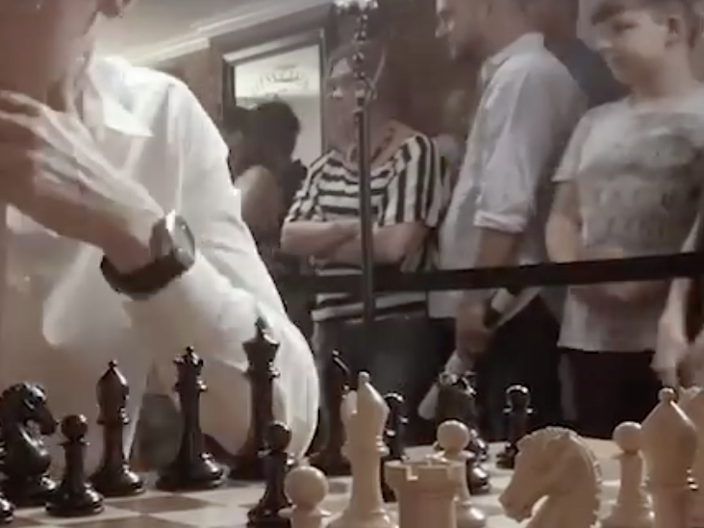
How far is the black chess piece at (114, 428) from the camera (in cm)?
88.4
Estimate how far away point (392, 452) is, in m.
0.88
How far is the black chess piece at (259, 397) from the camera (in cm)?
93.7
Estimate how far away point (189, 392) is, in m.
0.92
